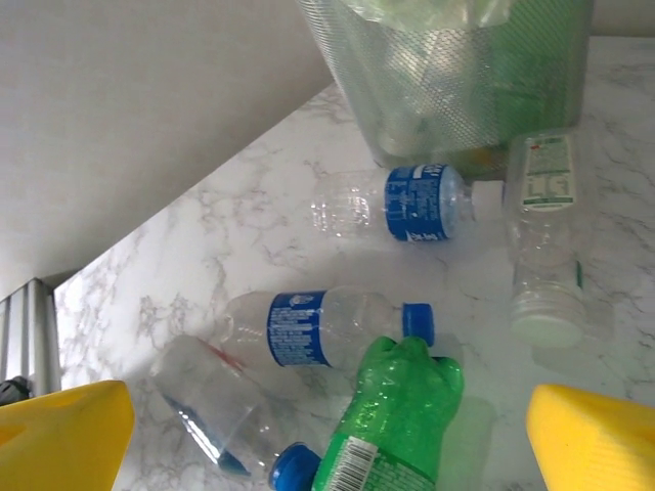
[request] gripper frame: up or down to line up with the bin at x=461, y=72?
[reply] up
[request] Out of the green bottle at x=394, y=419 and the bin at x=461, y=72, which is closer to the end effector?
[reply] the green bottle
